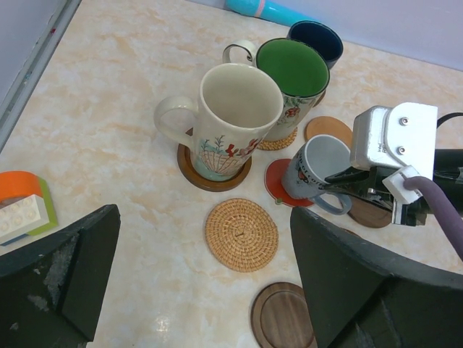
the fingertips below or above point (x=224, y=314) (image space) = above
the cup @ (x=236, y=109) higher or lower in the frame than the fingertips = higher
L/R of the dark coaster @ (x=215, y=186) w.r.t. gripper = right
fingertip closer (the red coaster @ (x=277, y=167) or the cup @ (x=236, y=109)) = the cup
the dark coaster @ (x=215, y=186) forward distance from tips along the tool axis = 0.185 m
